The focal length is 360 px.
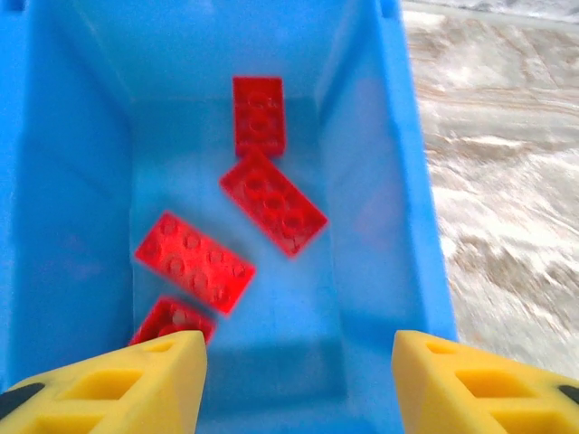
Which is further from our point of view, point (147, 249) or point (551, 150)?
point (551, 150)

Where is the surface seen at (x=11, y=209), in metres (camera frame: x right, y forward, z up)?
(-0.090, 0.112, 0.003)

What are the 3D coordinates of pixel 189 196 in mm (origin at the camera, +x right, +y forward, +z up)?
(-67, 228, 13)

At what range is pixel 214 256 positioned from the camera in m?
0.203

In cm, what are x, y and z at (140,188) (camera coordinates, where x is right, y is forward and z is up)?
(-9.7, 22.5, 1.8)

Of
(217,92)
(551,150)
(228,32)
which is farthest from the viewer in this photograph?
(551,150)

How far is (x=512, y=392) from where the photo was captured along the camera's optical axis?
0.216 feet

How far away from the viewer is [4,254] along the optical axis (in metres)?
0.109

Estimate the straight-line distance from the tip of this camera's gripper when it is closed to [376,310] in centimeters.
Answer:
8.1

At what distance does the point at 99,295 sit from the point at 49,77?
0.097 metres

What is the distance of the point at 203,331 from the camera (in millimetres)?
183

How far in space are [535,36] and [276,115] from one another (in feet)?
0.803

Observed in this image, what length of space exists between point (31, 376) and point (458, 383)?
0.416 feet

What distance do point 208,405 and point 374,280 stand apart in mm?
126

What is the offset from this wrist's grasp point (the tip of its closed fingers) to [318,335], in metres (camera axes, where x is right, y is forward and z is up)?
(0.014, 0.130, -0.039)

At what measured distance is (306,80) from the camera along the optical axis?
225 mm

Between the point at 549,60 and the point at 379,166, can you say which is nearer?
the point at 379,166

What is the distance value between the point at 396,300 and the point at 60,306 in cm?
13.0

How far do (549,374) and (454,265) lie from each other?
19.2cm

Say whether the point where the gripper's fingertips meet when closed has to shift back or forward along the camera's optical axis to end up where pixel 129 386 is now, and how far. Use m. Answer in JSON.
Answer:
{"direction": "back", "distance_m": 0.023}

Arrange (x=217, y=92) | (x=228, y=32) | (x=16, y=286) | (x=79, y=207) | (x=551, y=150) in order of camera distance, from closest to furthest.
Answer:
(x=16, y=286), (x=79, y=207), (x=228, y=32), (x=217, y=92), (x=551, y=150)

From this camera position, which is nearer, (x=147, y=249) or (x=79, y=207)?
(x=79, y=207)

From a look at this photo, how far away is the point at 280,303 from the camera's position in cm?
22.3

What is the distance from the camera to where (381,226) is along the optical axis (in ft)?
0.506

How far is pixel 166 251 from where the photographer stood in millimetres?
200

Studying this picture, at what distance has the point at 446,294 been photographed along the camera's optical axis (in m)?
0.125

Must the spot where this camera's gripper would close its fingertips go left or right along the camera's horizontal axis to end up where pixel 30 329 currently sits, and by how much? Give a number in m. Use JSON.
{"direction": "left", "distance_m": 0.088}
